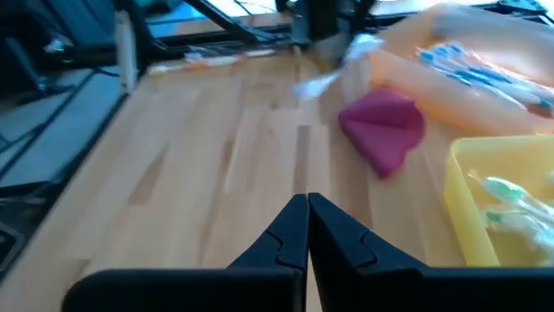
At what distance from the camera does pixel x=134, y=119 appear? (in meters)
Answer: 0.496
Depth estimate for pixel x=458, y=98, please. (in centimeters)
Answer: 35.9
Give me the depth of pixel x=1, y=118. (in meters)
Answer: 2.227
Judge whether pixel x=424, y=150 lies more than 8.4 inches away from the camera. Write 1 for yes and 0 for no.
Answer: 1
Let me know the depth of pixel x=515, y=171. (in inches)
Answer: 11.4
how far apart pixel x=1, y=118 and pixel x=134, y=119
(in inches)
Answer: 98.9
